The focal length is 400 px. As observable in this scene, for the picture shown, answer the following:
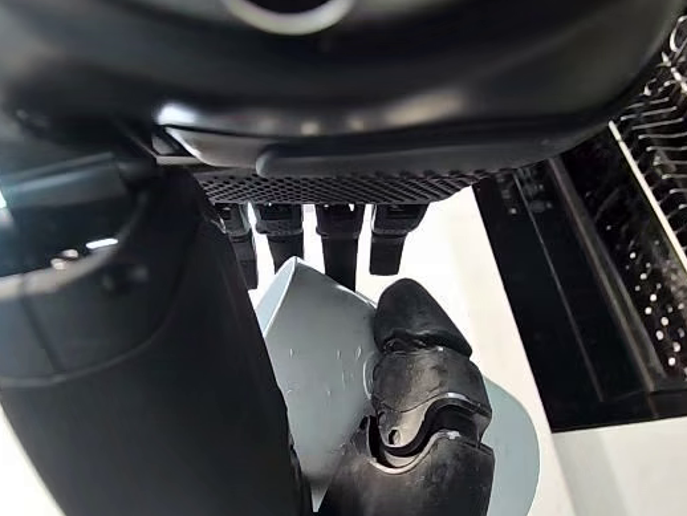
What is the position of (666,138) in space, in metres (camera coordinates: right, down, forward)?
(0.380, -0.141, 0.495)

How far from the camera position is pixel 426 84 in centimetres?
5.0

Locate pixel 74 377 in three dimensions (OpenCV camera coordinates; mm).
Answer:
(-34, 15, 50)

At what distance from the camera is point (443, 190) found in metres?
0.094

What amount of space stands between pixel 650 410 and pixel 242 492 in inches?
15.46

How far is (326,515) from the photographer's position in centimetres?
9.0

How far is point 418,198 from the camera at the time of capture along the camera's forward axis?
97 mm

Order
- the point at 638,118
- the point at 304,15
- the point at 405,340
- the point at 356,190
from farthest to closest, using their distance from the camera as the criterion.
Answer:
the point at 638,118
the point at 405,340
the point at 356,190
the point at 304,15

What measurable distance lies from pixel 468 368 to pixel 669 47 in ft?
2.154

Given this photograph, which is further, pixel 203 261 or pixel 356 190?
pixel 356 190

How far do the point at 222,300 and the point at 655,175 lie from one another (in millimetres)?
565

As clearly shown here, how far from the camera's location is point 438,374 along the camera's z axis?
0.099 m

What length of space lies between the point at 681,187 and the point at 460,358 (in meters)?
0.507

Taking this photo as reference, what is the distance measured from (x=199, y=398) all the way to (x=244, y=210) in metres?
0.086

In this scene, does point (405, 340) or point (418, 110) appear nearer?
point (418, 110)

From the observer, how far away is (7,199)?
0.159ft

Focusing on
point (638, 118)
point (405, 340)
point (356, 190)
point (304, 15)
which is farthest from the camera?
point (638, 118)

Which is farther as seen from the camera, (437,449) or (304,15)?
(437,449)

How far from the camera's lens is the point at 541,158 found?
2.56 inches

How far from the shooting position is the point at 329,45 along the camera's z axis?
0.148 ft

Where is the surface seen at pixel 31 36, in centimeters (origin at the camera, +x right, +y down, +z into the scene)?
(-3.3, -2.3, 4.0)

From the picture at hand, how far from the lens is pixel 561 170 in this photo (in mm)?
479
